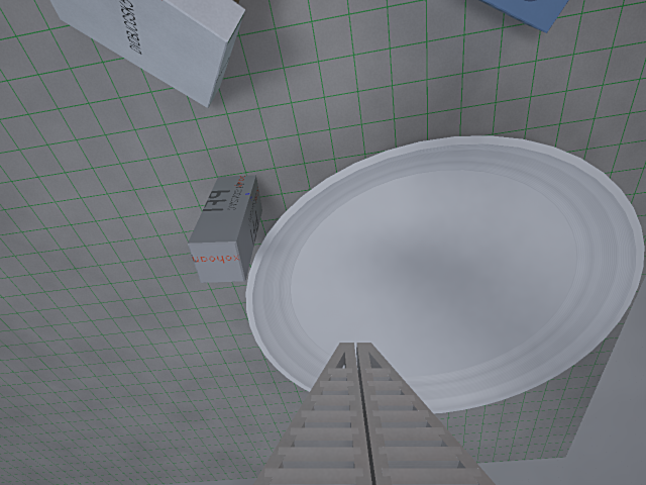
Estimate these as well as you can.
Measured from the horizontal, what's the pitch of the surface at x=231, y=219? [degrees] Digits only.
90

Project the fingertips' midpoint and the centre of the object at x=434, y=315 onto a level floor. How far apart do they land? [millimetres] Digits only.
124

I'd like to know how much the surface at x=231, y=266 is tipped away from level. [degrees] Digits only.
0

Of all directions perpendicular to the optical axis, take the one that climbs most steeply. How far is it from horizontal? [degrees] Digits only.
37

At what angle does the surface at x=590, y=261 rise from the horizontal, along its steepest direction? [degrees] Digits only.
33

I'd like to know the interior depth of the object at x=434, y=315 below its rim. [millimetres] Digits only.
20

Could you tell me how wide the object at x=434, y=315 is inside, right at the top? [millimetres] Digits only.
250

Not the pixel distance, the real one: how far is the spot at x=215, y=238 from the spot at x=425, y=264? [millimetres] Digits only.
148

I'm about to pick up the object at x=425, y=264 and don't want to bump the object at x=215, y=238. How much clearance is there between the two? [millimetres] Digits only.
5

